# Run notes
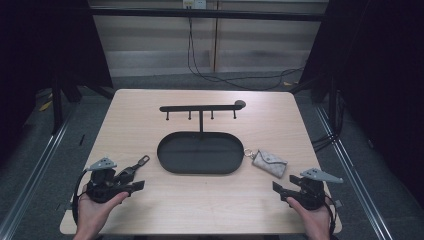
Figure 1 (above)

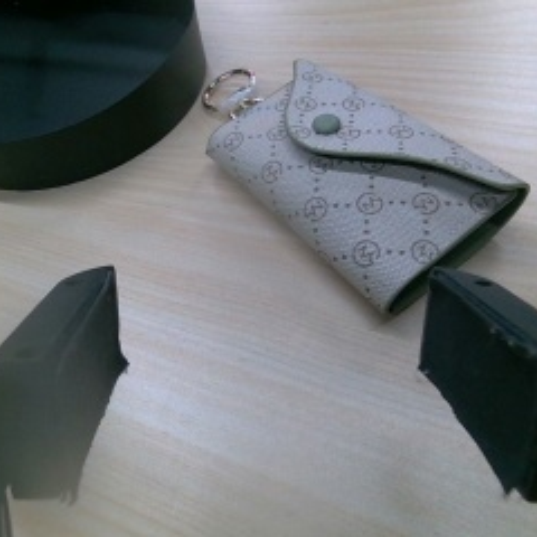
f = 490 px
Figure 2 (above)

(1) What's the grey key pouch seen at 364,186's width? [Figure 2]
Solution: Just about 6.0 cm.
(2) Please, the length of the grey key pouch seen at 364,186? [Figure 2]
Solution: 10.0 cm.
